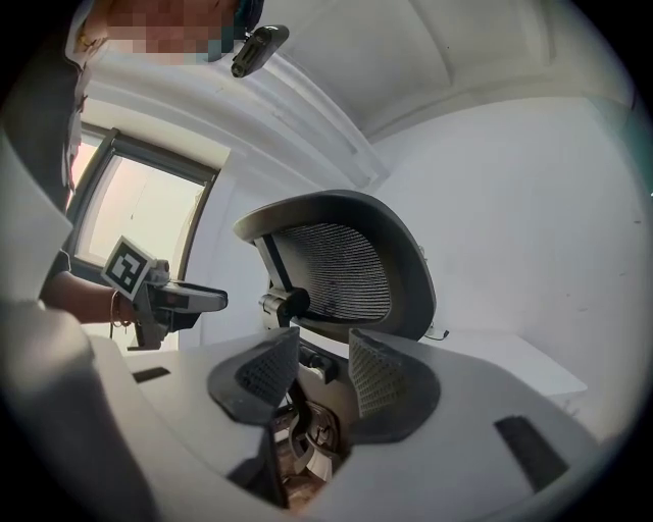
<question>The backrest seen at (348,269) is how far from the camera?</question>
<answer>164 mm</answer>
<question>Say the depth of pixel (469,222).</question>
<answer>678 mm</answer>
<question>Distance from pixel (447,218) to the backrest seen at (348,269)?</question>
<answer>958 mm</answer>
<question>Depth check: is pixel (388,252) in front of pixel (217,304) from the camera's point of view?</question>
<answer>Yes</answer>
